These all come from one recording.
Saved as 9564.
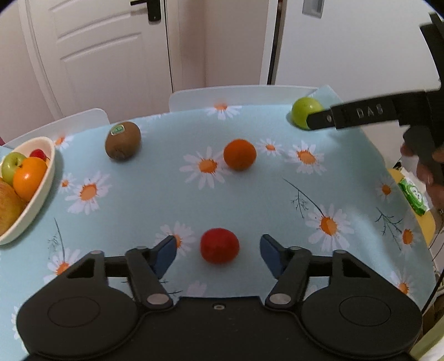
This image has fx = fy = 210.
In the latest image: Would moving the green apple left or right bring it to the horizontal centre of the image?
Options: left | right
left
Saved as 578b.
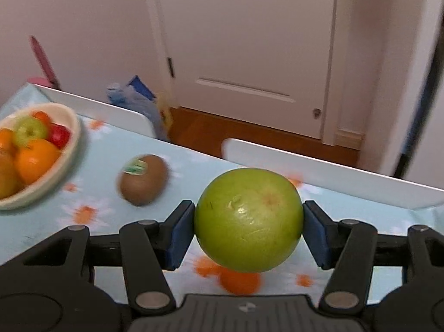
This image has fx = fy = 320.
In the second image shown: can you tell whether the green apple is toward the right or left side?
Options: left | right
left
